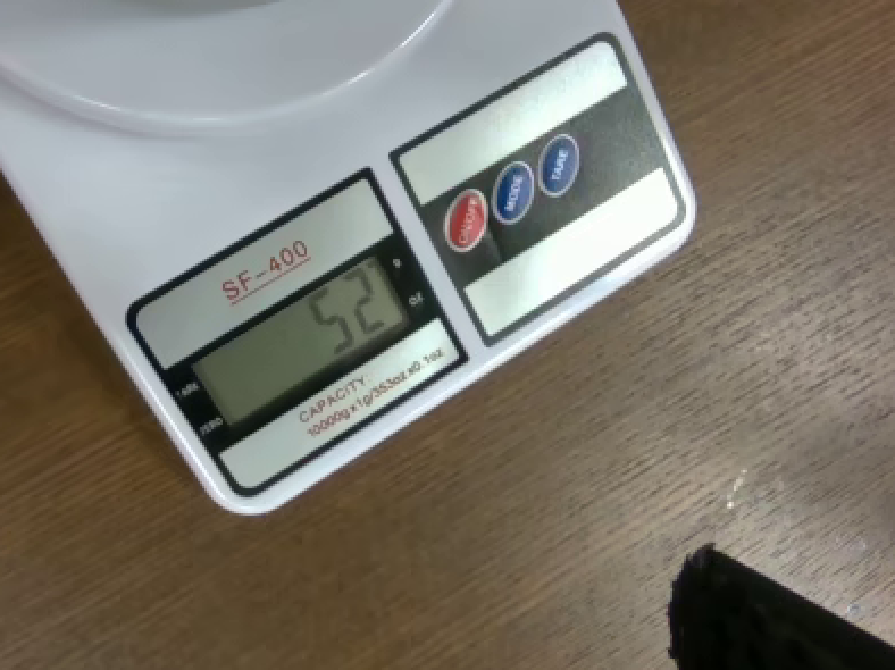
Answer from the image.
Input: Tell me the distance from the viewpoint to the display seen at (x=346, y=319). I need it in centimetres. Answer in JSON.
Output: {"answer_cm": 18.1}
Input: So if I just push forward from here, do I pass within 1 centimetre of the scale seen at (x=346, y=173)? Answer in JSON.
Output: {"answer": false}
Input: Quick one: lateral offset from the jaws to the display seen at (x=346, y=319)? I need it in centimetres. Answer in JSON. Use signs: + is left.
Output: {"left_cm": -0.2}
